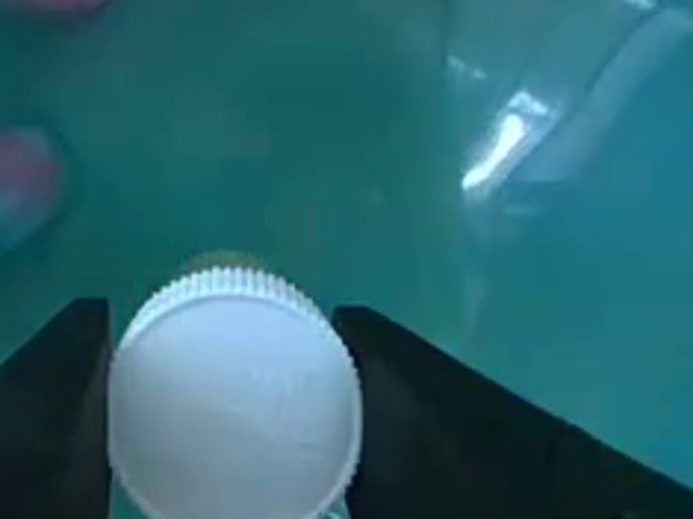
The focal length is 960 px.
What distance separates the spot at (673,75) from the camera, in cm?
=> Roughly 16.9cm from the viewpoint.
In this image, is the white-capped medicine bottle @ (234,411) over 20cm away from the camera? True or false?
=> False.
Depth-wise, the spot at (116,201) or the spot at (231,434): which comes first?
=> Should be the spot at (231,434).
